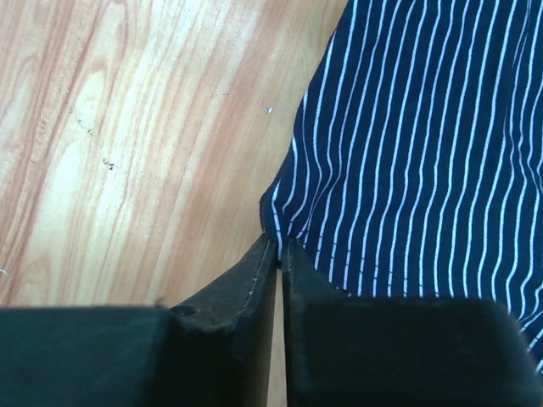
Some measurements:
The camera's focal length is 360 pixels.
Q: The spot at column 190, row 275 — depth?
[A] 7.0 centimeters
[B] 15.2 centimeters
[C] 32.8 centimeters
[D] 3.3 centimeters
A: [B]
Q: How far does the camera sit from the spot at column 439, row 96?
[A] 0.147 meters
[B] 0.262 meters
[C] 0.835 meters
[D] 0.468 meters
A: [A]
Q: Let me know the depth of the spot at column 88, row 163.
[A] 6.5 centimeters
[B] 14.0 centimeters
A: [B]
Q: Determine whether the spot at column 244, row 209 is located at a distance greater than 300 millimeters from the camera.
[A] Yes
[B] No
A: [B]
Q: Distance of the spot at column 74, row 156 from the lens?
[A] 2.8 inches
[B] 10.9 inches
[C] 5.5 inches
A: [C]
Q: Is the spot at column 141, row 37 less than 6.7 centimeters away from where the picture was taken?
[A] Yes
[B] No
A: [B]
